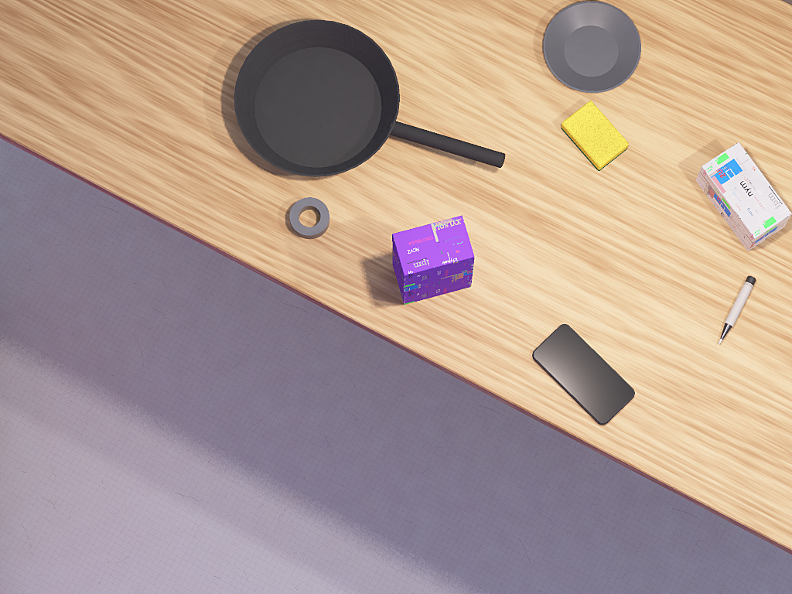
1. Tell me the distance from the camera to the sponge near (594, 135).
The estimated depth of the sponge near (594, 135) from the camera is 3.30 m.
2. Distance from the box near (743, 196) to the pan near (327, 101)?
The 3D distance between the pan near (327, 101) and the box near (743, 196) comes to 0.62 m.
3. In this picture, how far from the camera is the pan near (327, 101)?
The pan near (327, 101) sits 3.33 m from the camera.
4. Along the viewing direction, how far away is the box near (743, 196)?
From the viewpoint of this photo, the box near (743, 196) is 3.23 m away.
